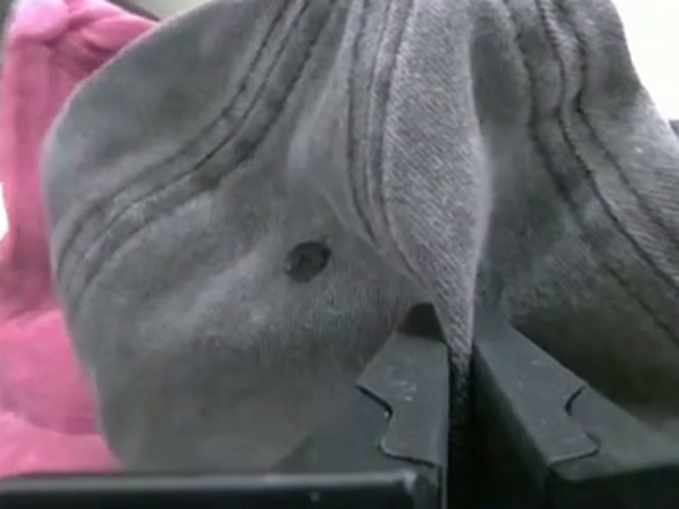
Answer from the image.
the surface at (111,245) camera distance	13.3 cm
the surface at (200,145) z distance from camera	13.0 cm
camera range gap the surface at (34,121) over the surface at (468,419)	11.7 cm
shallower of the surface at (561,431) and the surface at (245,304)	the surface at (561,431)
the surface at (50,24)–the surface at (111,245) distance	10.0 cm
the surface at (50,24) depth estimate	19.6 cm
